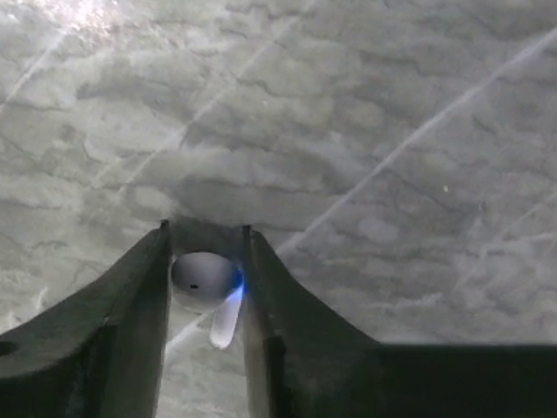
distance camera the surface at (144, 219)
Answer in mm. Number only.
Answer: 150
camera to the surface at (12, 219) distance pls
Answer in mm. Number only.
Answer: 152
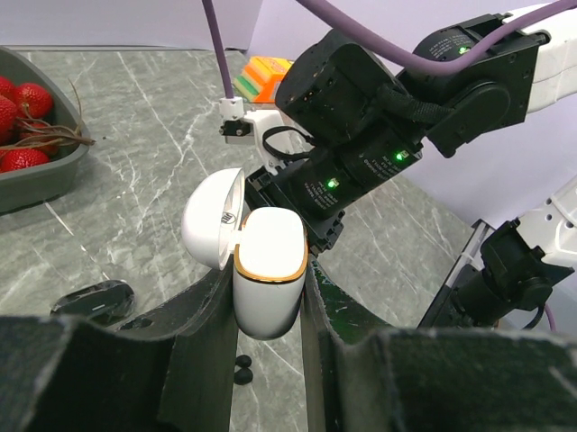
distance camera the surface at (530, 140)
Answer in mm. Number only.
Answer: 630
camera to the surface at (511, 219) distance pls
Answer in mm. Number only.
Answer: 695
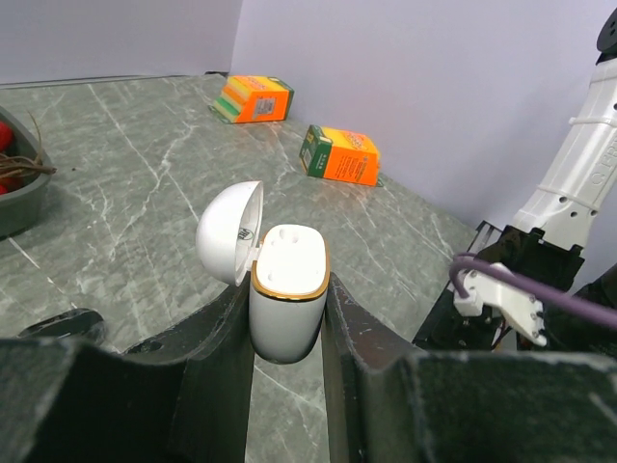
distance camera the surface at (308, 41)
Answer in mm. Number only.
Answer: 814
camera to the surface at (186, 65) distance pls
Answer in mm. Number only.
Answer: 871
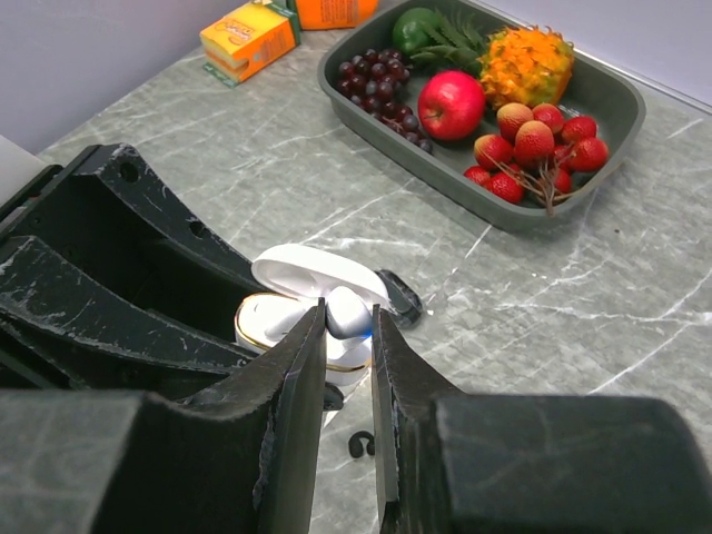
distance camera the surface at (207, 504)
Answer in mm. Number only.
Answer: 51
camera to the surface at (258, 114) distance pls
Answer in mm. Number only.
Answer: 582
